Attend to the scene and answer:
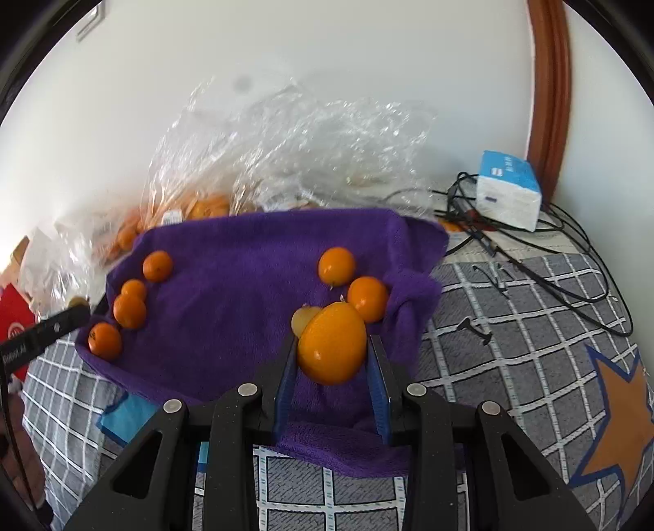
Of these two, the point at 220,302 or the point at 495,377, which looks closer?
the point at 495,377

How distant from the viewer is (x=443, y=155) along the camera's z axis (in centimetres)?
35.5

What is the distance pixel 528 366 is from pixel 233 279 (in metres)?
0.275

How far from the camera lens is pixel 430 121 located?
0.864ft

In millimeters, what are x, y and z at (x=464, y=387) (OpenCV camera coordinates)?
(89, 73, 142)

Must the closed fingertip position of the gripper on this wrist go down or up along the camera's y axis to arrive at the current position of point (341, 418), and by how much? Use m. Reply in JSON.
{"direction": "down", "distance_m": 0.052}

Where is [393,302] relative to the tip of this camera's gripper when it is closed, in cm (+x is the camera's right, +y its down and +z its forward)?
(4.0, -2.1, 3.3)

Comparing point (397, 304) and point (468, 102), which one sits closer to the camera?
point (397, 304)

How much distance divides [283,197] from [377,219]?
0.117m

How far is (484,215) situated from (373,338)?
263 millimetres

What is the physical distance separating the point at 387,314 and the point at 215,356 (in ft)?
0.452

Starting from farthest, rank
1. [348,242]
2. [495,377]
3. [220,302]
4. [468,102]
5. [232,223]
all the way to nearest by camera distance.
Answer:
[468,102] → [232,223] → [348,242] → [220,302] → [495,377]

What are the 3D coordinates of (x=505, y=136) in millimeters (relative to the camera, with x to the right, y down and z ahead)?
(310, -253, 317)

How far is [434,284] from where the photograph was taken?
15.3 cm

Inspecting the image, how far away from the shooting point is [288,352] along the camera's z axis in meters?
0.099

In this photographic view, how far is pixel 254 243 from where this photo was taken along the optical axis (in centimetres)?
26.8

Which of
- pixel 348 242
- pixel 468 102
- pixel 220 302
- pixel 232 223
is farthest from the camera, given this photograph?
pixel 468 102

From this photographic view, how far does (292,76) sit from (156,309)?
13.74 inches

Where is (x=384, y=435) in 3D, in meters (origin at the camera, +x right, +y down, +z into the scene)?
(0.017, 0.049, 0.067)

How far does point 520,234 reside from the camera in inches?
9.66

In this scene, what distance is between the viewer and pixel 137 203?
0.359 m

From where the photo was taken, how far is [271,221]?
0.259m

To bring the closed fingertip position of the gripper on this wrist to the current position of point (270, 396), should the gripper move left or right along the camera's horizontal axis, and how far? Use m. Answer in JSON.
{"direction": "left", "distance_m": 0.021}

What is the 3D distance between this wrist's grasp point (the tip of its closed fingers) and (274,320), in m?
0.084

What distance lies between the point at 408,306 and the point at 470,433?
10.2 cm

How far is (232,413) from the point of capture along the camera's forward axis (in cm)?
6.4

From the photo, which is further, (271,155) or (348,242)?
(271,155)
